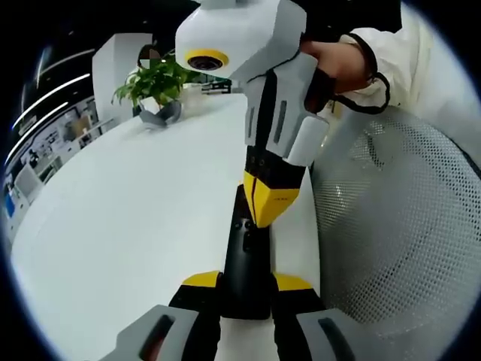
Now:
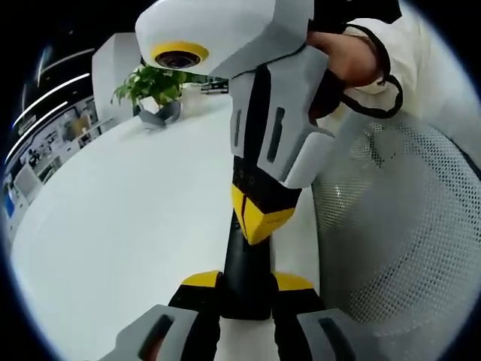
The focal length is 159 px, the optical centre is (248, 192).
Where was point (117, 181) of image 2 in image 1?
[118, 182]
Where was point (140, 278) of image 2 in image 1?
[140, 278]
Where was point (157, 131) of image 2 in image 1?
[158, 131]
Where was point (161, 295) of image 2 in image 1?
[163, 295]
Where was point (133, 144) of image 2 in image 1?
[134, 144]
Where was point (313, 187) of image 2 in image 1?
[314, 185]
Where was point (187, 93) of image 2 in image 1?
[188, 93]
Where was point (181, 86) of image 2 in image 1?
[182, 86]
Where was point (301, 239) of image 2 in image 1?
[301, 239]
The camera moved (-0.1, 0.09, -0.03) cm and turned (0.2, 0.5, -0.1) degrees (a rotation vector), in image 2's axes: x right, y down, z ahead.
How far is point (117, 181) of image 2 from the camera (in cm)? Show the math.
In image 1: (118, 182)
Lens distortion: too large to triangulate
Depth ≈ 23.3 cm
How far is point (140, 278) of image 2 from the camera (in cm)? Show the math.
In image 1: (140, 278)
Lens distortion: too large to triangulate
Depth ≈ 11.3 cm
